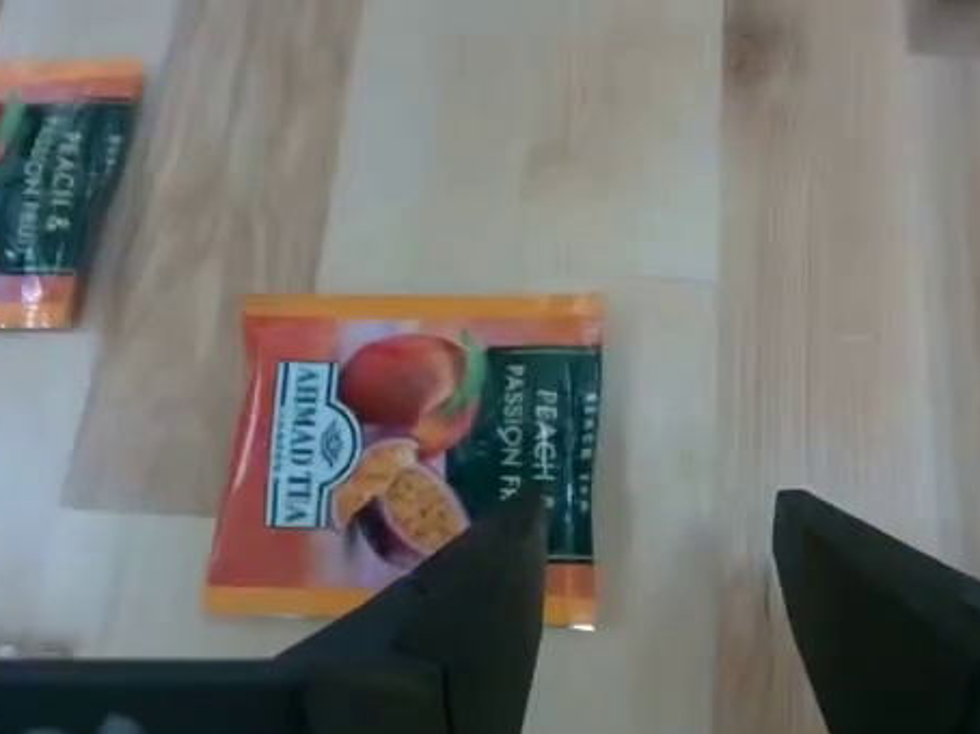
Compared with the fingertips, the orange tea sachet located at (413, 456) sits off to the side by 1.8in left.
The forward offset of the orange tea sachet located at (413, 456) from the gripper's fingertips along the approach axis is 1.1in.
